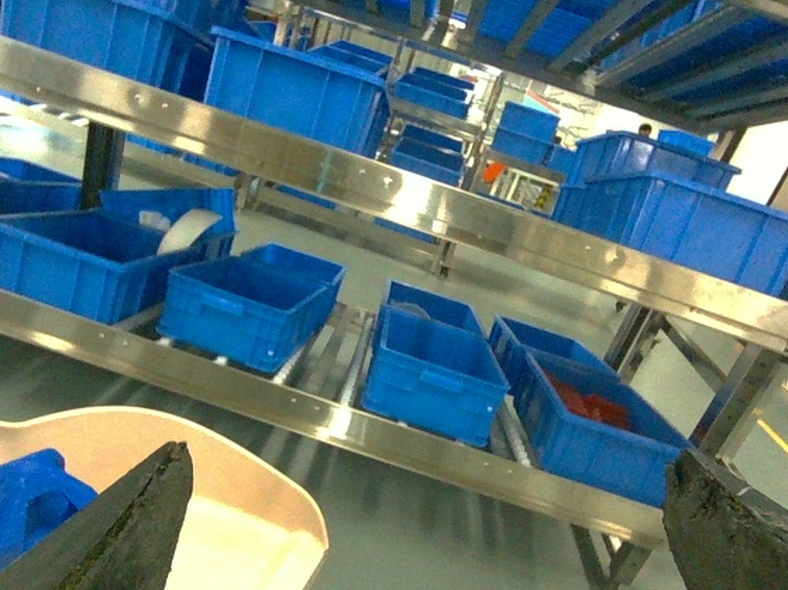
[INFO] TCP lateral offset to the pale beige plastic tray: Left by 81 millimeters
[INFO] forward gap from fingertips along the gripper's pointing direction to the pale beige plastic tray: 129 millimeters
